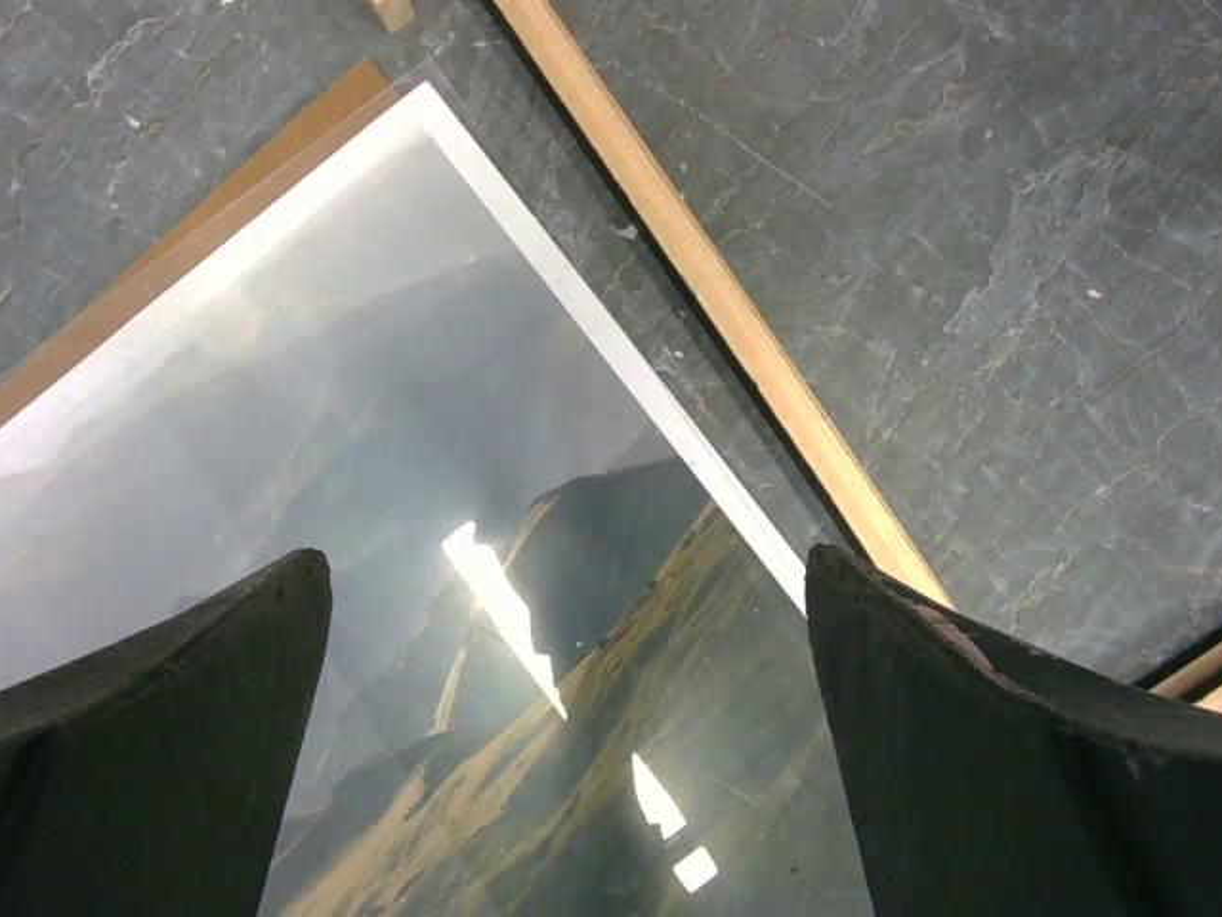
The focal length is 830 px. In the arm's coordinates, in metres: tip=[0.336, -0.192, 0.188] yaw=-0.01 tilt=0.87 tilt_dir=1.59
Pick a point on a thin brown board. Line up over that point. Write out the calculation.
Thin brown board: at (350, 104)
Going straight down, the gripper lands at: (580, 503)
Error right in the picture ≈ -0.089 m
Error up in the picture ≈ 0.154 m
Picture right, in the arm's axes = (cos(yaw), sin(yaw)) = (cos(-0.01), sin(-0.01)) = (1.000, -0.010)
Picture up, in the arm's axes = (-sin(yaw), cos(yaw)) = (0.010, 1.000)
Move = error right * picture right + error up * picture up = -0.089 * (1.000, -0.010) + 0.154 * (0.010, 1.000) = (-0.087, 0.155) m
Target = tip + move = (0.336, -0.192) + (-0.087, 0.155) = (0.249, -0.037) m
Distance to move = sqrt((-0.087)^2 + 0.155^2) = 0.178 m
Already lined up (within 0.02 m)? 0.178 >= 0.02, so no
